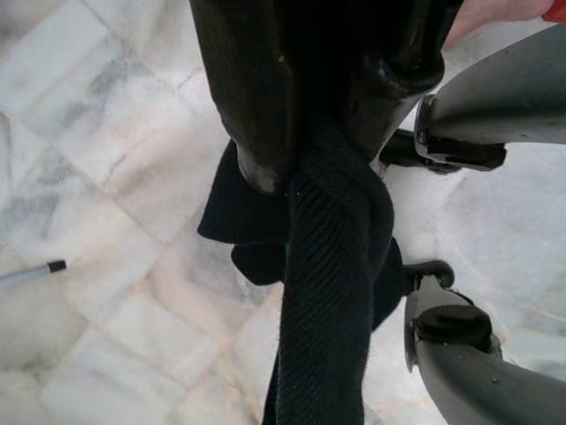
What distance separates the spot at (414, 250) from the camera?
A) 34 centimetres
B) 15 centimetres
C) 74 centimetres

C) 74 centimetres

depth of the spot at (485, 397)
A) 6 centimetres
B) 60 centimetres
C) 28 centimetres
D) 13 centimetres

C) 28 centimetres

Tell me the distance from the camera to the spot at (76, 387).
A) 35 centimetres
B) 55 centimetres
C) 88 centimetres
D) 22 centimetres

C) 88 centimetres

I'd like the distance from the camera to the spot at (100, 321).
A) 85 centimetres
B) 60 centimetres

A) 85 centimetres

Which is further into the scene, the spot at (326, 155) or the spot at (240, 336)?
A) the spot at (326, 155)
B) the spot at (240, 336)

B) the spot at (240, 336)

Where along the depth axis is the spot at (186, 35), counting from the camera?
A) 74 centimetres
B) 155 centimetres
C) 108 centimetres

A) 74 centimetres

